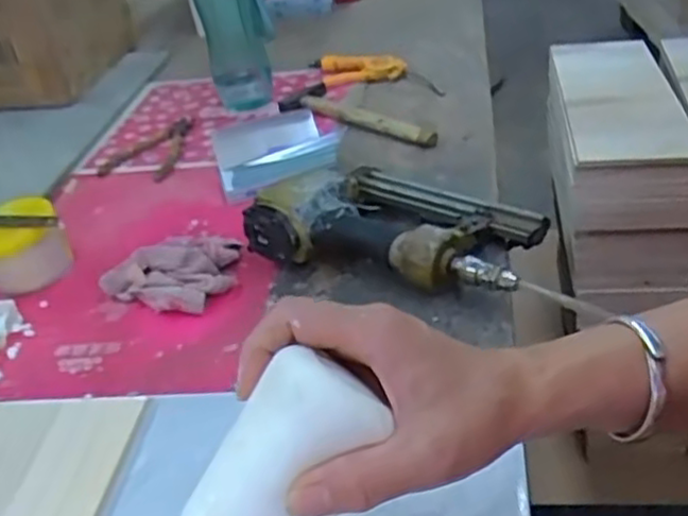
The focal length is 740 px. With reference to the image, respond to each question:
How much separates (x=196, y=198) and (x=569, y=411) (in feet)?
1.970

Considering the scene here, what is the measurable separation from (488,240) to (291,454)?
395 millimetres

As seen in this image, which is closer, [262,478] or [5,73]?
[262,478]

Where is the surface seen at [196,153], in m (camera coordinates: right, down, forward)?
(-0.182, -0.131, 0.939)

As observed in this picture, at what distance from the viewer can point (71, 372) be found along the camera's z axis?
2.092 feet

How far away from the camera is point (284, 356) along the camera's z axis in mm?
322

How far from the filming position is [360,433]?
0.308 meters

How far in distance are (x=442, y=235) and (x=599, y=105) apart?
7.88 inches

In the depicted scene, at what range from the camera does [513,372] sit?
335 mm

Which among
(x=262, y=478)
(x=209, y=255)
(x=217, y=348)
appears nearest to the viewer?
(x=262, y=478)

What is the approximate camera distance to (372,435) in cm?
30.9

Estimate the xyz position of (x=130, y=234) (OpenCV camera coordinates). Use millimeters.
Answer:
(-225, -26, 807)

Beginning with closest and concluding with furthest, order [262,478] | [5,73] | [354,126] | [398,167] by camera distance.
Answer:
[262,478] → [398,167] → [354,126] → [5,73]

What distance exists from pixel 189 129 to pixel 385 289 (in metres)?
0.471

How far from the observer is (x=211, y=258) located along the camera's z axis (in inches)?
27.44

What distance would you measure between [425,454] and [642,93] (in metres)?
0.488

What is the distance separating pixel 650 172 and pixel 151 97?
76.3 cm

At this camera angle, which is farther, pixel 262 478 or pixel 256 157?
pixel 256 157

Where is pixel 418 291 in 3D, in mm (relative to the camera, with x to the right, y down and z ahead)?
(63, 28, 622)

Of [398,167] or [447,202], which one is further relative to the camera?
[398,167]

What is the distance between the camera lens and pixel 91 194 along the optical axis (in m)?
0.883

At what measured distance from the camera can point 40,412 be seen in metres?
0.566

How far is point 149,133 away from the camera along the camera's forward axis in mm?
1012
